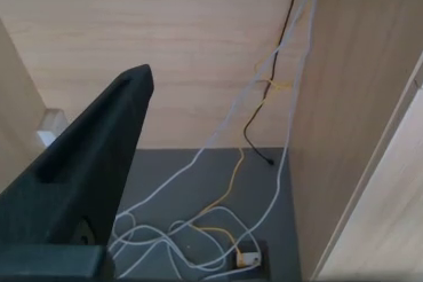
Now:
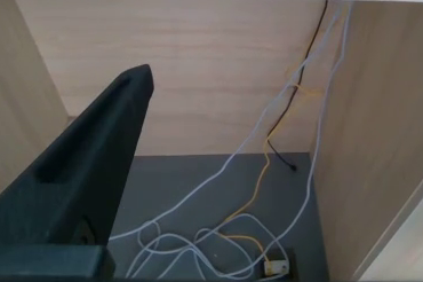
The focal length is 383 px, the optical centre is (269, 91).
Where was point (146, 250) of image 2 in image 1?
[120, 241]
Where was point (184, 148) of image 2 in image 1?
[162, 142]
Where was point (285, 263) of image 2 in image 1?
[257, 255]
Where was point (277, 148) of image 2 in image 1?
[254, 143]
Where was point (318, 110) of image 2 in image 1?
[292, 105]
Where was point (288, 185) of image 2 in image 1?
[264, 179]
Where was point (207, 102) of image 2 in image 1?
[182, 96]
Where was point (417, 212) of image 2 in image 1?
[366, 198]
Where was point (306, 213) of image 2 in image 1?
[278, 206]
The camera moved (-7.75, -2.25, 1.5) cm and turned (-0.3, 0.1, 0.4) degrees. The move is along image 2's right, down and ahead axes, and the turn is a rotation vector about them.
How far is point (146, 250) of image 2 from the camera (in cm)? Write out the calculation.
Match in image 1: (120, 241)
Lens distortion: small
Corrected for the turn = (120, 241) rotated by (0.3, -0.1, -0.4) degrees = (121, 240)
Parallax in x = 121 − 146 = -25 px
Pixels from centre = 121 − 269 = -148 px
Depth = (focal length × move right − pixels from centre × move ahead) / parallax = (383 × (-7.75) − (-148) × 1.5) / (-25) = (-2968.25 − (-222)) / (-25) = -2746.25 / (-25) = 109.8 cm
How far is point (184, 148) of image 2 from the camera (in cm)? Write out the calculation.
Match in image 1: (162, 142)
Lens distortion: small
Corrected for the turn = (162, 142) rotated by (0.3, -0.1, -0.4) degrees = (162, 141)
Parallax in x = 162 − 184 = -22 px
Pixels from centre = 162 − 269 = -107 px
Depth = (focal length × move right − pixels from centre × move ahead) / parallax = (383 × (-7.75) − (-107) × 1.5) / (-22) = (-2968.25 − (-160.5)) / (-22) = -2807.75 / (-22) = 127.6 cm
